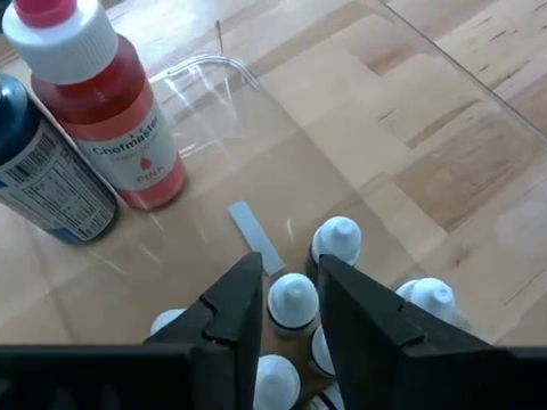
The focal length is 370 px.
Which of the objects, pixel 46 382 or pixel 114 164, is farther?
pixel 114 164

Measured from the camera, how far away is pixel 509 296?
16.3cm

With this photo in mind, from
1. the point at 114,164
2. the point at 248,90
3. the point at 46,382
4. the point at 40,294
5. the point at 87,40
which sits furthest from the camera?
the point at 248,90

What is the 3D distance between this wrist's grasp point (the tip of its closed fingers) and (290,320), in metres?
0.036

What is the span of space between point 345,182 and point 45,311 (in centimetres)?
15.3

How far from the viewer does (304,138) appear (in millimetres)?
199

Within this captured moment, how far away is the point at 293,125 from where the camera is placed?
0.202 meters

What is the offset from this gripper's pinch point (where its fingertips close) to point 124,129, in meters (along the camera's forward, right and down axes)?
(0.017, -0.058, -0.046)

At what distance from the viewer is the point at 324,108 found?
8.17 inches

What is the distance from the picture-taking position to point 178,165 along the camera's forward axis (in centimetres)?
16.9

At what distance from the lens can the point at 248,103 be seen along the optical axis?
210 millimetres

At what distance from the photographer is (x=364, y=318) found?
0.072m

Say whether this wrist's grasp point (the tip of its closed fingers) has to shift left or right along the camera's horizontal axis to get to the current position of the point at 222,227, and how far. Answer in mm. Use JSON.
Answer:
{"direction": "left", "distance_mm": 31}

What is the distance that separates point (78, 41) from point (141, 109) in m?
0.031

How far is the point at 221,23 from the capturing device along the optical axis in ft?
0.780

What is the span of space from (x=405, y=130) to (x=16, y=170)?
0.586 ft

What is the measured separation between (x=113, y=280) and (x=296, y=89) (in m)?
0.142

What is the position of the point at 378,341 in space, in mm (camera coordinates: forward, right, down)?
(66, 19, 24)

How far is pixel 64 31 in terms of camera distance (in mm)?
96

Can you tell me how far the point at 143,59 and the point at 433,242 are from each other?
0.195m

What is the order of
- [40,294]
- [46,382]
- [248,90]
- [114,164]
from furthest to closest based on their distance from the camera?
[248,90] → [40,294] → [114,164] → [46,382]

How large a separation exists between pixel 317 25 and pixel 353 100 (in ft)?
0.210

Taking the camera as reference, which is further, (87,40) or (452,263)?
(452,263)

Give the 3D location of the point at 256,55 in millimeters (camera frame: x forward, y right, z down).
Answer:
(225, -10, -92)

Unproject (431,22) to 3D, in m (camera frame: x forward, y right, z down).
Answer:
(0.237, 0.101, -0.117)

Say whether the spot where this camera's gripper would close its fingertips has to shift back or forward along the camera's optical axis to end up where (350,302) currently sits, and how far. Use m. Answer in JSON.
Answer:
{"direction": "back", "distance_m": 0.031}
